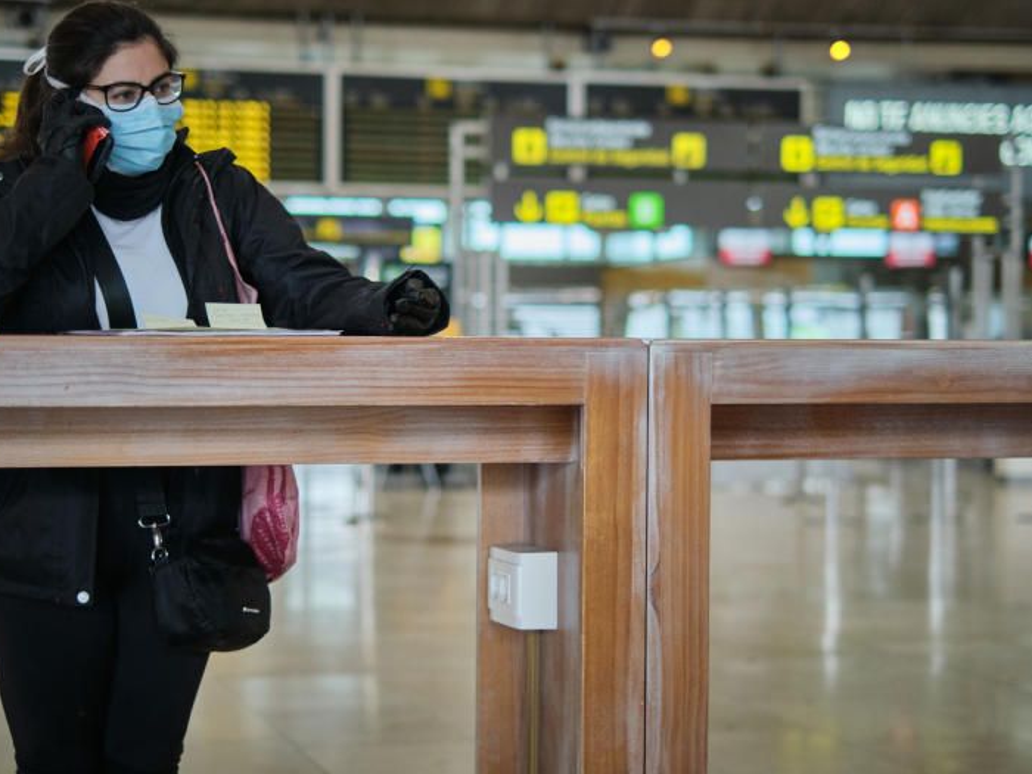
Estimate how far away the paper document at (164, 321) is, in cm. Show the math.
Edge pixels: (140, 323), (197, 326)
True size ≈ 6.6 cm
Apparent size = √((197 − 140)² + (326 − 323)²) = 57 px
Focal length ≈ 1620 px
Distance from the camera = focal length × true size ÷ apparent size = 1620 × 6.6 ÷ 57 = 187.6 cm
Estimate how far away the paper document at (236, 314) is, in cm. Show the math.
Edge pixels: (206, 316), (263, 317)
True size ≈ 6.9 cm
Apparent size = √((263 − 206)² + (317 − 316)²) = 57 px
Distance from the camera = focal length × true size ÷ apparent size = 1620 × 6.9 ÷ 57 = 196.1 cm
